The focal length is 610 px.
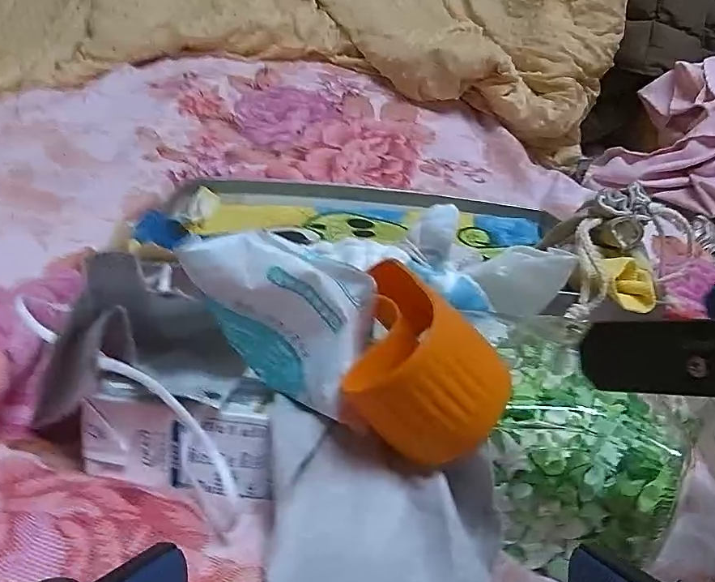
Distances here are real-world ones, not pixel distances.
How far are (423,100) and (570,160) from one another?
24.0 centimetres

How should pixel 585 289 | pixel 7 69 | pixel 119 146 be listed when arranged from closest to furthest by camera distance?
pixel 585 289 → pixel 119 146 → pixel 7 69

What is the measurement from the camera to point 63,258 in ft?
1.110

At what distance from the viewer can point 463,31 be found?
0.825m

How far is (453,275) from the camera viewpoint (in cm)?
31.8

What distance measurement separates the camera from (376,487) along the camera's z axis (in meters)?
0.190

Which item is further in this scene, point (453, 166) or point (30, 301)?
point (453, 166)

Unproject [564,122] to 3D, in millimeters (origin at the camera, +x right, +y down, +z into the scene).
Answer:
(283, -243, 792)

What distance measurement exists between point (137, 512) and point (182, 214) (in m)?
0.354

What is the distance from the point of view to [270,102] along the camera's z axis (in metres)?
0.717

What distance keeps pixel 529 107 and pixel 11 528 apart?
78.2cm

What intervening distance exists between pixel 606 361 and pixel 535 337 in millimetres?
162

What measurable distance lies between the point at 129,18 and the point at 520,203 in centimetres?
56.9

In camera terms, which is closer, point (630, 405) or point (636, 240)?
point (630, 405)

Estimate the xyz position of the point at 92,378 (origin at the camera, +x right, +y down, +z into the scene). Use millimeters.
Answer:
(-92, 27, 196)

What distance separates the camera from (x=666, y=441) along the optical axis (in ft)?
0.736

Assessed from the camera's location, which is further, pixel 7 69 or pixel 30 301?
pixel 7 69

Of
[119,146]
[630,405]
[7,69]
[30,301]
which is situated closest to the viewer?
[630,405]

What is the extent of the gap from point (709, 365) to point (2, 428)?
25.4 centimetres

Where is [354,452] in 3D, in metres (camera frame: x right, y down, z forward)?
(-0.001, 0.054, 0.198)

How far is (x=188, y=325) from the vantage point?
20.9cm

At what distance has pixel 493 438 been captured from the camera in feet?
0.702

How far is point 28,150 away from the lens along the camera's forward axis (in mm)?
484
